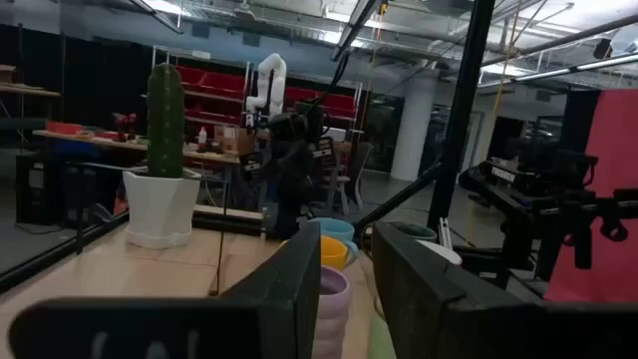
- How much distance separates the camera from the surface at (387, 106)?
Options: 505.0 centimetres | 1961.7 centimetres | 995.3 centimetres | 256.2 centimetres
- 505.0 centimetres
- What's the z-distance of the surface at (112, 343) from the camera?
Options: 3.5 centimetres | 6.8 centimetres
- 3.5 centimetres
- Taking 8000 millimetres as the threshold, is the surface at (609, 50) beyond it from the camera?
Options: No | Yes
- No
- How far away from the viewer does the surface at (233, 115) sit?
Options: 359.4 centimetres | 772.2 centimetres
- 359.4 centimetres
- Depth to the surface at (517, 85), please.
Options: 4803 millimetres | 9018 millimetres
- 4803 millimetres
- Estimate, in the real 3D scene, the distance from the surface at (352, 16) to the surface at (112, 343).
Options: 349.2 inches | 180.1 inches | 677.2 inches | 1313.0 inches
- 180.1 inches
